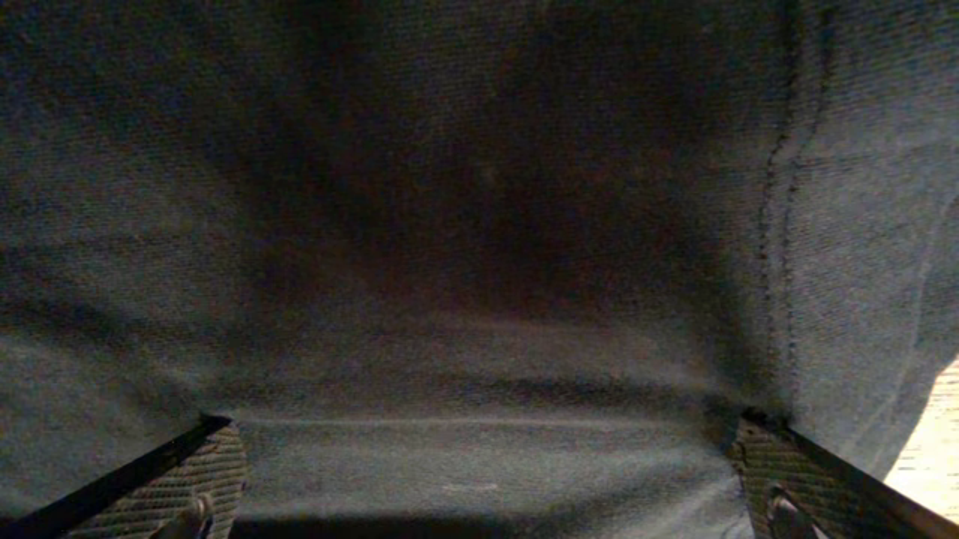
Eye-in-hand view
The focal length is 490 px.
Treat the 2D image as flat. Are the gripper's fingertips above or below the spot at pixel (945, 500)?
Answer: above
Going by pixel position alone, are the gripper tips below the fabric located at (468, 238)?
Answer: yes
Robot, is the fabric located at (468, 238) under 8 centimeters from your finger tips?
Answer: yes
